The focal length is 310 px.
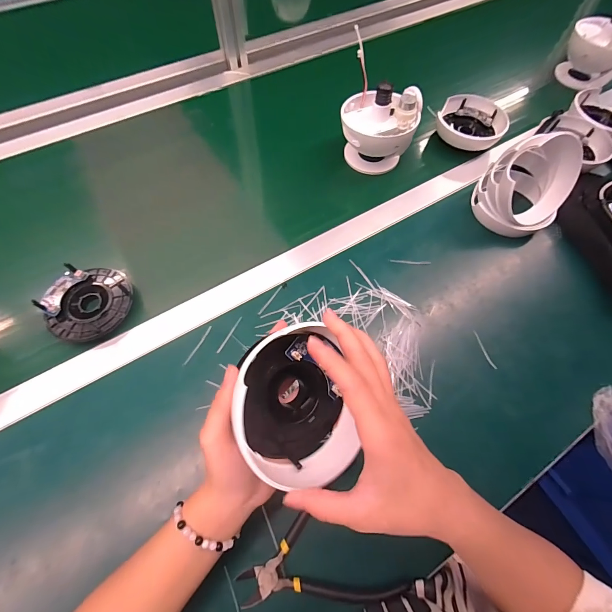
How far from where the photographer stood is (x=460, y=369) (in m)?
0.38

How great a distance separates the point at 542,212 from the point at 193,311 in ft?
1.72

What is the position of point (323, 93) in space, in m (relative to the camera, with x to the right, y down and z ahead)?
(0.038, -0.463, 0.677)

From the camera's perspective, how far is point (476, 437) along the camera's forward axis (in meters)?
0.34

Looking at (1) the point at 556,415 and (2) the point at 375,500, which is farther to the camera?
(1) the point at 556,415

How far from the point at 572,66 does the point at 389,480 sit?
919mm

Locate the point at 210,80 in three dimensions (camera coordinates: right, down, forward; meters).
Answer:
(-0.201, -0.475, 0.654)

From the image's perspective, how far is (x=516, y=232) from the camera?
45.1 centimetres

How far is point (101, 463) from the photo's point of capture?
1.095 ft

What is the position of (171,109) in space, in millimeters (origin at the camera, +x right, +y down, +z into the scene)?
(-247, -359, 569)

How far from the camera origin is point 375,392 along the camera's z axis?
20.4 centimetres

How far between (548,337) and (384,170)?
13.96 inches

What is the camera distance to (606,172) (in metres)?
0.54

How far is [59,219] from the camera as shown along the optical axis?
0.54m

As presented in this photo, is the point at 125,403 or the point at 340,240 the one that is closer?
the point at 125,403

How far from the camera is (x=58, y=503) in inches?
12.50

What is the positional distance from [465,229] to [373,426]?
0.40 meters

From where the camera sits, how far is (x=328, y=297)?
16.37 inches

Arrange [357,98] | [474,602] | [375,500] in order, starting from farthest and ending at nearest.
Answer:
[357,98]
[474,602]
[375,500]

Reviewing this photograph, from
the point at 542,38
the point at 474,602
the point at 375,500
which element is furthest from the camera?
the point at 542,38

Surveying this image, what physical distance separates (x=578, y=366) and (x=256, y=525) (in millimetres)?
434

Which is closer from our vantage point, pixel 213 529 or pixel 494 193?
pixel 213 529

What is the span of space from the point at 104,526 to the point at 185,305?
0.810 ft
